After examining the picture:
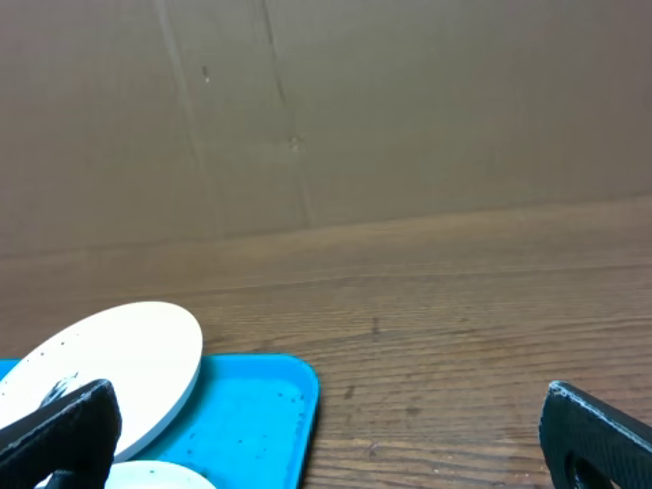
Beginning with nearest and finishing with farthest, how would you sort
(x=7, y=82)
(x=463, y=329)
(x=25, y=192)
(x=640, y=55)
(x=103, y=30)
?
(x=463, y=329) < (x=640, y=55) < (x=103, y=30) < (x=7, y=82) < (x=25, y=192)

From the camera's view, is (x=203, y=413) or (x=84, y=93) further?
(x=84, y=93)

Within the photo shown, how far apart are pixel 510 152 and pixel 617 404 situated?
34.8 cm

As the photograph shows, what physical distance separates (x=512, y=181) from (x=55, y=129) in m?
0.66

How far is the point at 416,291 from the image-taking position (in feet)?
1.49

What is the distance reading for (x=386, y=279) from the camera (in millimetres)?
485

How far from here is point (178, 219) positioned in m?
0.69

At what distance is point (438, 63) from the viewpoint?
1.724 ft

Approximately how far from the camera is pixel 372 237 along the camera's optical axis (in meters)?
0.59

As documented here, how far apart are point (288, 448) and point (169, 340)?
16.4 centimetres

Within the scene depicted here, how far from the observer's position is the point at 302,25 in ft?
1.75

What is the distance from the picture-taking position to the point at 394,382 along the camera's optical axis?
0.35 metres

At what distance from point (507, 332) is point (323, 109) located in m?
0.36

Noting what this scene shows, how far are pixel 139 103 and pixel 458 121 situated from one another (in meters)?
0.43

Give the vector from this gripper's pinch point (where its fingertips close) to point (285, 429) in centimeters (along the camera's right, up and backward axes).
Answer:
(-2.9, -9.9, -22.3)

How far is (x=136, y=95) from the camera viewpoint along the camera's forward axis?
0.61 meters

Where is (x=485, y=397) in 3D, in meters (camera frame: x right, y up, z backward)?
(0.115, -0.111, -0.317)

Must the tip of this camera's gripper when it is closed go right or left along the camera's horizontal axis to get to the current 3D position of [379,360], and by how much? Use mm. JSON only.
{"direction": "right", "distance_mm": 45}

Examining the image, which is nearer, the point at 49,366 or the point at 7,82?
the point at 49,366

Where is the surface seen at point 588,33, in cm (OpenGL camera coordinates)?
(29.3, 23.5, -48.4)

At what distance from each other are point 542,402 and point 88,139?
668 mm

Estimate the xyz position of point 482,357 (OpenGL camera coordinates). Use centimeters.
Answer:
(12.6, -9.1, -35.3)

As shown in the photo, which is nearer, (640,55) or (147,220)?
(640,55)

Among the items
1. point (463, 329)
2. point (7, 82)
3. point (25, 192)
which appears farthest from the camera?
point (25, 192)

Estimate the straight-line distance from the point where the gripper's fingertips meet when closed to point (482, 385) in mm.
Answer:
271

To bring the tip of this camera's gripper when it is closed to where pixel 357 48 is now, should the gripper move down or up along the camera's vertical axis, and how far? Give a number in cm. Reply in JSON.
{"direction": "up", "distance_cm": 27.4}

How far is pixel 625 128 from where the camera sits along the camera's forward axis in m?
0.52
